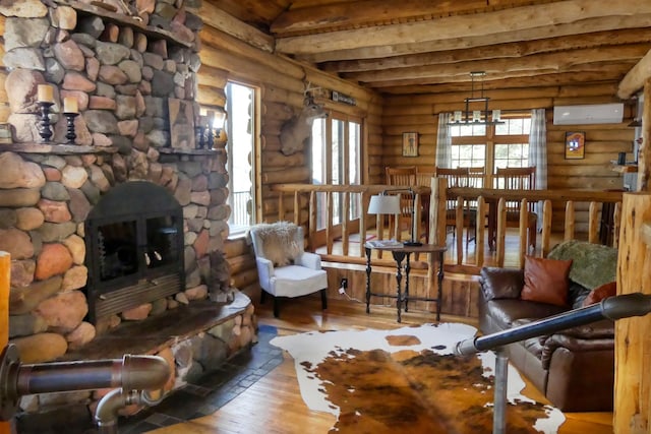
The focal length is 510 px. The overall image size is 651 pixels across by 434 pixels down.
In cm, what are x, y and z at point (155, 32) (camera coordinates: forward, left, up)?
(362, 122, 132)

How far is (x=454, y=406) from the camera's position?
10.5 ft

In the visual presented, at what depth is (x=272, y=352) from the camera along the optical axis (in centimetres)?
409

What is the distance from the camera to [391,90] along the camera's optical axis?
905cm

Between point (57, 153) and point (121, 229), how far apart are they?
800 mm

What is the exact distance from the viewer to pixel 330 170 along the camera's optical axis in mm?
7410

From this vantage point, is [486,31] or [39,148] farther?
[486,31]

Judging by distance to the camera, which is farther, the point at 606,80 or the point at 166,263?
the point at 606,80

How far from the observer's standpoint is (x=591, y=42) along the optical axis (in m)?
5.53

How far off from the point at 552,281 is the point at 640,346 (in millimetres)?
1980

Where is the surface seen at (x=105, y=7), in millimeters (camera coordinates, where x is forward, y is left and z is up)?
(3252, 1413, 1344)

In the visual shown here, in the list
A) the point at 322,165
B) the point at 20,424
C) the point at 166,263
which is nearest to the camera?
the point at 20,424

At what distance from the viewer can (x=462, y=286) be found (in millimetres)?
5090

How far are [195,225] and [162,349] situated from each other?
122 centimetres

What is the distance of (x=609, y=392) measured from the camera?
10.4 feet

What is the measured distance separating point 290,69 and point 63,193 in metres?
3.79

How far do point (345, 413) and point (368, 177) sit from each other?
6151mm

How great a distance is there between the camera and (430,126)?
9344 millimetres

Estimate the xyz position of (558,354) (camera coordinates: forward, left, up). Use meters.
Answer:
(3.19, -1.47, -0.86)

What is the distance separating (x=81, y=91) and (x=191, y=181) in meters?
1.19

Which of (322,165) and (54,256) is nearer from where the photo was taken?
(54,256)

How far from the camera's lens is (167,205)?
390 cm

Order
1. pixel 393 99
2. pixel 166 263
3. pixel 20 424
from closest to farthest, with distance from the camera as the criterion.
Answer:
pixel 20 424, pixel 166 263, pixel 393 99
